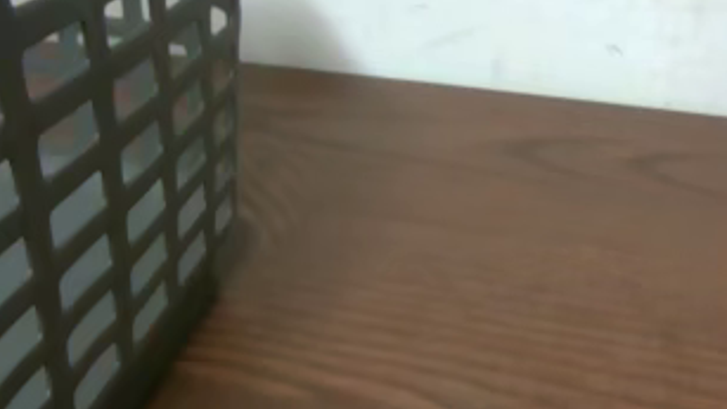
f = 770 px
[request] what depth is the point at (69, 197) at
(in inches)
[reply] 9.0 in.
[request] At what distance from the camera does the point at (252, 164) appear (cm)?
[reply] 50.1 cm.
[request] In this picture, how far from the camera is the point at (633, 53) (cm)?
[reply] 55.5 cm.
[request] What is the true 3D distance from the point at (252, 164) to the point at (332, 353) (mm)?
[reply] 184 mm.
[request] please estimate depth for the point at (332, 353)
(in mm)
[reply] 352 mm.
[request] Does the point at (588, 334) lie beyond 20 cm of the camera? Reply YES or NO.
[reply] YES.
